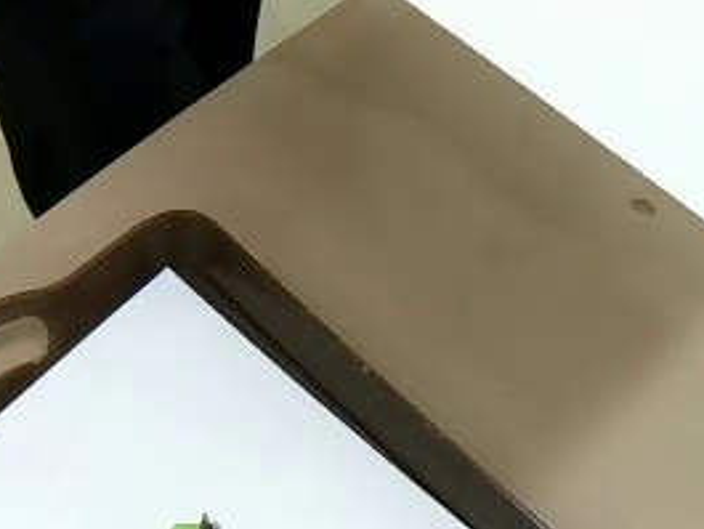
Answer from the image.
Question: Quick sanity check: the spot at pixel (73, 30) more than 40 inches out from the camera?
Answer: no

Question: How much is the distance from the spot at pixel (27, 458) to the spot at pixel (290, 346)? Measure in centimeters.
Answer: 14.6

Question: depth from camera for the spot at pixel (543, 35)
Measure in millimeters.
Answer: 379

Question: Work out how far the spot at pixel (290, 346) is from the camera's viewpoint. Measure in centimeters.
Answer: 49.5

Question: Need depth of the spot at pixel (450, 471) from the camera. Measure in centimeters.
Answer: 45.9

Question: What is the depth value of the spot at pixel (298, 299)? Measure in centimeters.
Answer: 48.5

